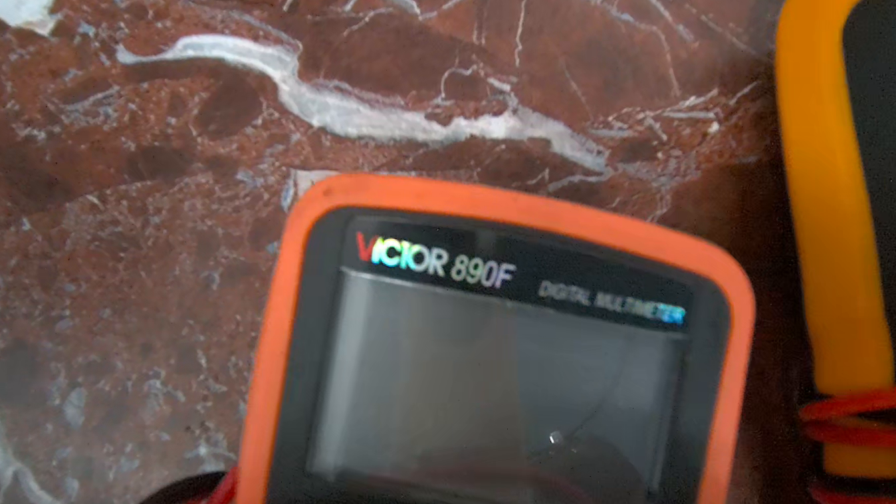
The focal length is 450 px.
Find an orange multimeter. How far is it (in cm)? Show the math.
Position in the image: (513, 474)
Edges: (255, 357), (734, 438)
Size in the image = sqrt((734 - 255)^2 + (438 - 357)^2) = 486 px
True size: about 7.3 cm
Distance from the camera = focal length * true size / size in the image = 450 * 7.3 / 486 = 6.8 cm
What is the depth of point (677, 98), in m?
0.112
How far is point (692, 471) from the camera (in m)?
0.068
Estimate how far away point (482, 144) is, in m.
0.113
